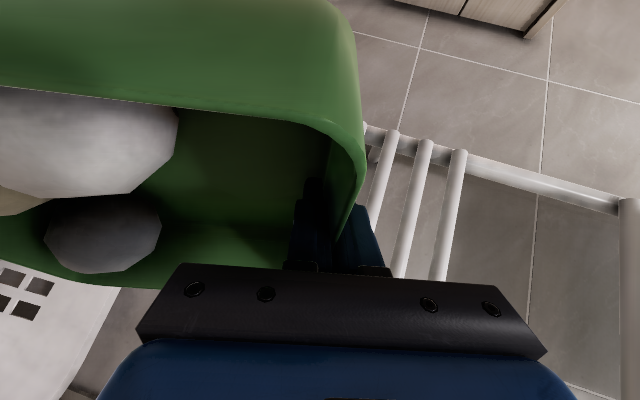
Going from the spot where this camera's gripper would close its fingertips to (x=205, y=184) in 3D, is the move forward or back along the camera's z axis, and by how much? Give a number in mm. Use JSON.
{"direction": "forward", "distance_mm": 28}

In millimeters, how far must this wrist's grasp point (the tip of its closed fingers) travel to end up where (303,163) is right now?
28

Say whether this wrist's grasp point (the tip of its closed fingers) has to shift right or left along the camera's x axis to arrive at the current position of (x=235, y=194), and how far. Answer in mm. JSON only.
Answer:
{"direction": "left", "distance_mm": 74}

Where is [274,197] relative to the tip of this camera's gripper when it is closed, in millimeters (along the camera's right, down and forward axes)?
(-42, 0, 39)

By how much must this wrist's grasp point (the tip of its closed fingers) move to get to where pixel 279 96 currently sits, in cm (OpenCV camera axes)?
(-1.2, -1.9, -10.7)

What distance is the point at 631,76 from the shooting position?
1.735 ft

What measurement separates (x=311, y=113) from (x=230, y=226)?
218 mm

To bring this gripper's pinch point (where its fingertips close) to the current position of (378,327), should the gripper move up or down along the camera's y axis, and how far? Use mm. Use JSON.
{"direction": "down", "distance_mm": 32}

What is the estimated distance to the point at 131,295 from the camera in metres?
0.406

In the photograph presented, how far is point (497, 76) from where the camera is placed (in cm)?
52.8

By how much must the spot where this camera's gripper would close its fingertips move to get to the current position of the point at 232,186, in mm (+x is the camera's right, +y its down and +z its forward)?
(-73, -9, 28)

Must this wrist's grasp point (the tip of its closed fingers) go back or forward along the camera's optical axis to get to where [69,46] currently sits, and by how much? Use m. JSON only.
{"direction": "back", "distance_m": 0.106}

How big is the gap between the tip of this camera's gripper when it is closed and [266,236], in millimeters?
111

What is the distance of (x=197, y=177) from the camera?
0.570 feet

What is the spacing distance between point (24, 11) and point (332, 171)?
102mm

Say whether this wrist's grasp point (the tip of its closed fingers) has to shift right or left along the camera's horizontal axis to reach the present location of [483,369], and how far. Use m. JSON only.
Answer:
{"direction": "right", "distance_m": 0.031}

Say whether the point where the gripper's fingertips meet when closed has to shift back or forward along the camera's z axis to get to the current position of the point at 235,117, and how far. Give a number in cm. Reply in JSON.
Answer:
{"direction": "back", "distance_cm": 2.7}

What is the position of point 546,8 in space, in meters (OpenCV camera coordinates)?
(0.488, -0.413, 0.495)

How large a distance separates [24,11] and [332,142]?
0.108m

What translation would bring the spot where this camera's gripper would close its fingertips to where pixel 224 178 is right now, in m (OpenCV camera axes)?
(-0.076, -0.014, 0.020)
